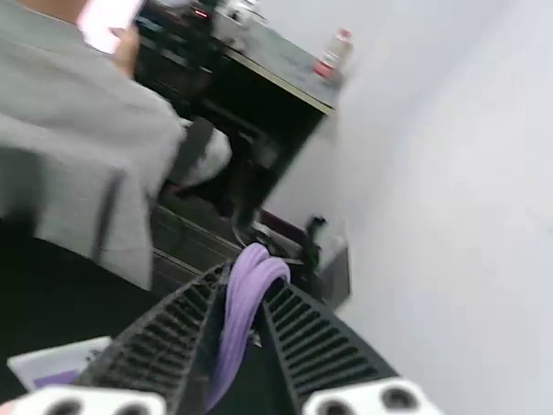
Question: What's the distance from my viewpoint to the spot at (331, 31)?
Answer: 74.6 inches

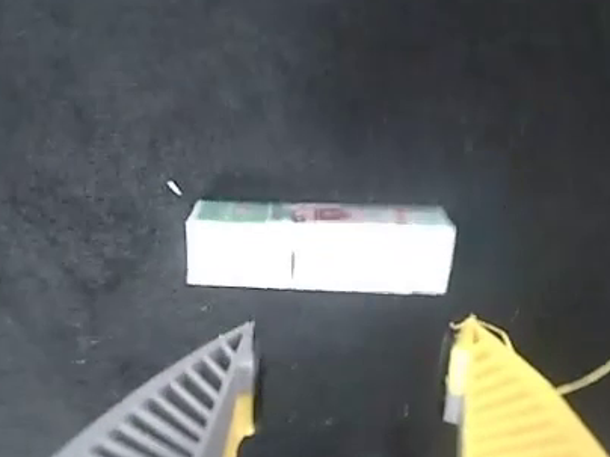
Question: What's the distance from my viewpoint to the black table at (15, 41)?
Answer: 8.3 inches

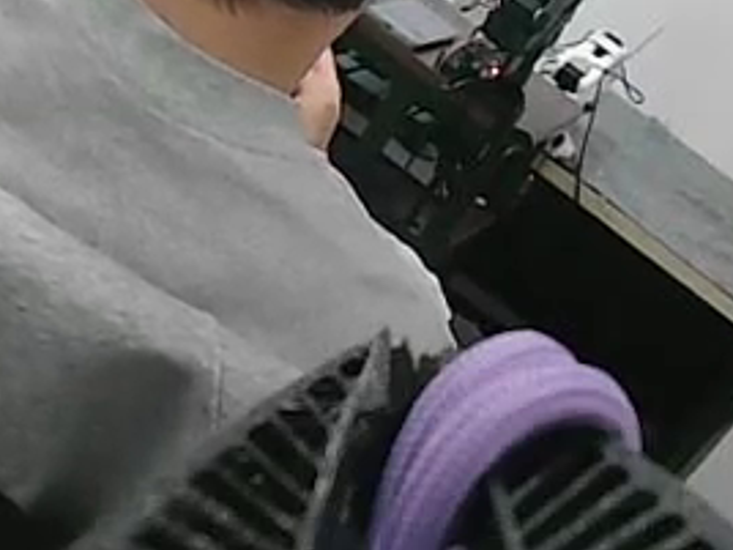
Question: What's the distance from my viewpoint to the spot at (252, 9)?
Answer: 24.3 inches

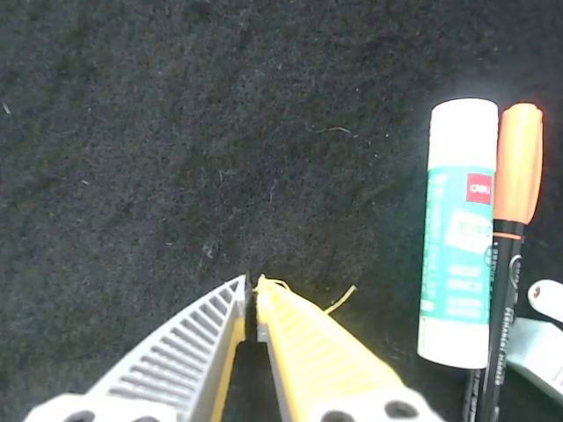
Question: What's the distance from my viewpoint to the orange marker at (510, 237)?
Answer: 5.0 inches

